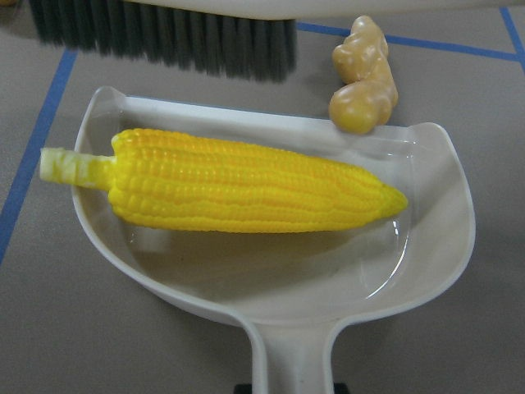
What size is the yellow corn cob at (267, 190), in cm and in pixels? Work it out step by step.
True size: about 20.9 cm
Edge pixels: (40, 165), (405, 206)
Size in the image = sqrt((405 - 40)^2 + (206 - 165)^2) = 367 px
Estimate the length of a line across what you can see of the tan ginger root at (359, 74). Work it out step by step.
True size: about 4.0 cm
Edge pixels: (338, 73), (392, 76)
Size in the image = sqrt((392 - 338)^2 + (76 - 73)^2) = 54 px
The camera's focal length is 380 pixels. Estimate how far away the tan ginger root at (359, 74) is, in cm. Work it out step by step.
Distance from the camera = focal length * true size / size in the image = 380 * 4.0 / 54 = 28.1 cm
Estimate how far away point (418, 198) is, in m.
0.26
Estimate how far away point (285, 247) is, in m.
0.24
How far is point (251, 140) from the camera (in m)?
0.27
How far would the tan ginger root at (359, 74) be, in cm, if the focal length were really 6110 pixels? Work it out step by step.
Distance from the camera = focal length * true size / size in the image = 6110 * 4.0 / 54 = 452.6 cm
